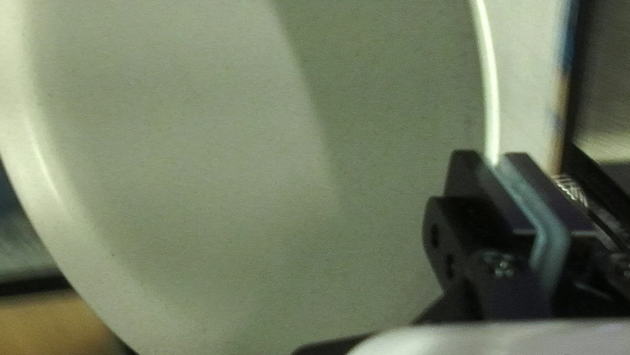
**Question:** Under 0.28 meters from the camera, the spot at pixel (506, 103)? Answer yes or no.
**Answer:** no

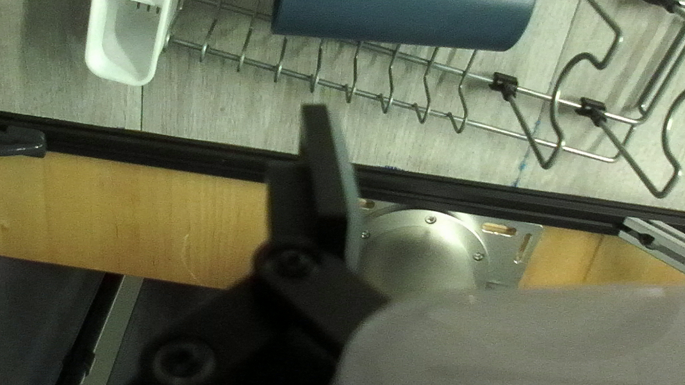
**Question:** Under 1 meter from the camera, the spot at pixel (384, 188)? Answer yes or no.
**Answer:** yes

